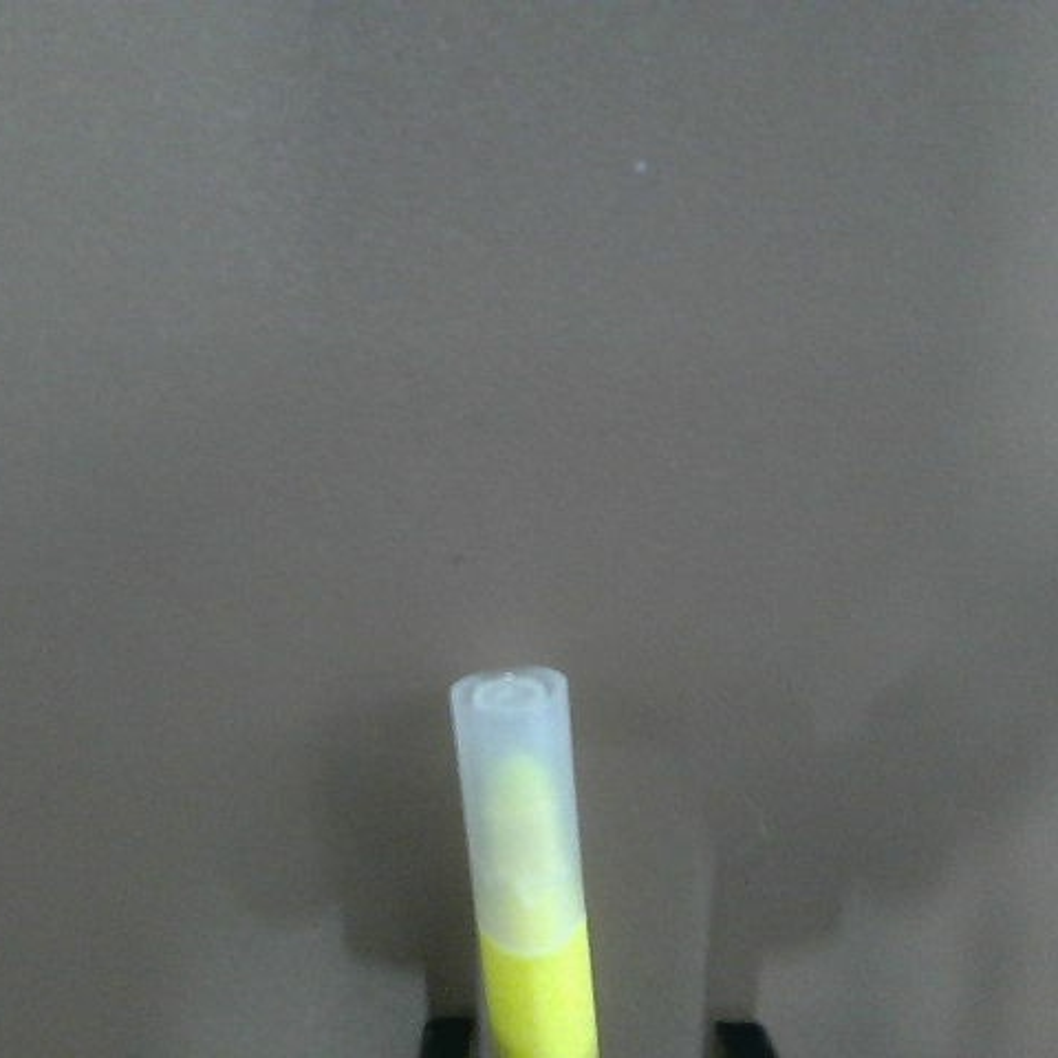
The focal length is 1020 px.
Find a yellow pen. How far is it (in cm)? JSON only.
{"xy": [510, 715], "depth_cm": 13.5}
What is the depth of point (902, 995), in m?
0.16
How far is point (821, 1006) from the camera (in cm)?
16.0
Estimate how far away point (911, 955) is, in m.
0.16
